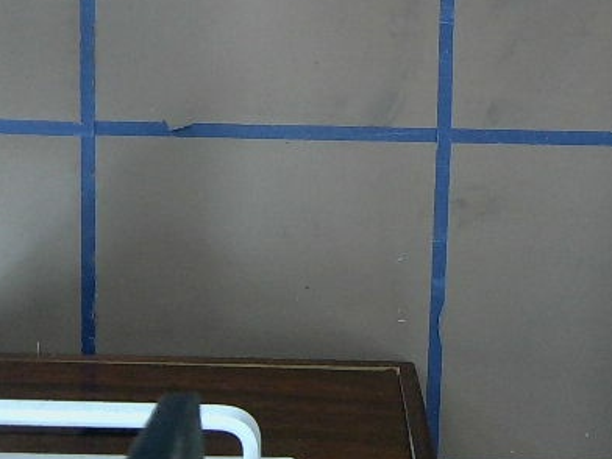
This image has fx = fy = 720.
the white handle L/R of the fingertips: Left.
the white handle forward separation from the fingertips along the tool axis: 0.176 meters.
